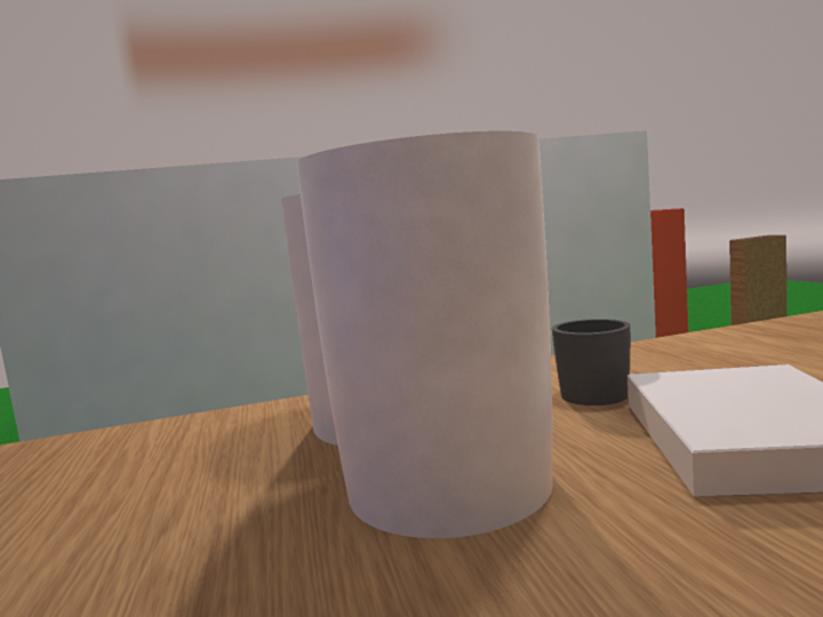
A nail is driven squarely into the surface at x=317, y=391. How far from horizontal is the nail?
approx. 1°
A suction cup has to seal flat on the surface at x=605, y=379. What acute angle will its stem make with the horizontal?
approx. 5°
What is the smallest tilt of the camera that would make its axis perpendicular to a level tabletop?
approx. 82°
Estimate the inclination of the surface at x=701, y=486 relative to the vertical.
approx. 0°
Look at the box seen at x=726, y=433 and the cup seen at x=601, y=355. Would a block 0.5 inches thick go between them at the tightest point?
no
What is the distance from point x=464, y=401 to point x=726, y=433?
approx. 4.8 inches
